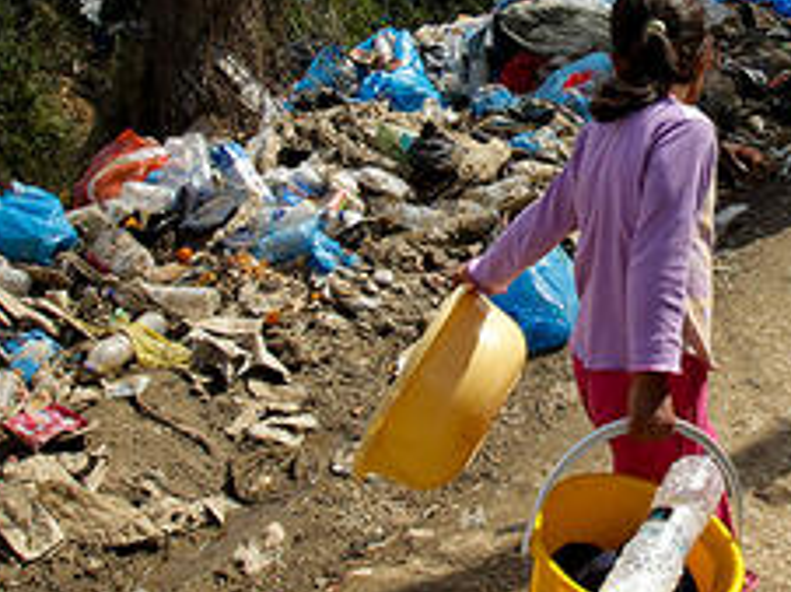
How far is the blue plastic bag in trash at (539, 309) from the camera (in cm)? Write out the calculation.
Edges: (492, 301), (568, 251)
Physical size: about 31.2 cm
Apparent size = sqrt((568 - 492)^2 + (301 - 251)^2) = 91 px
Focal length: about 1190 px
Distance from the camera = focal length * physical size / apparent size = 1190 * 31.2 / 91 = 408.0 cm
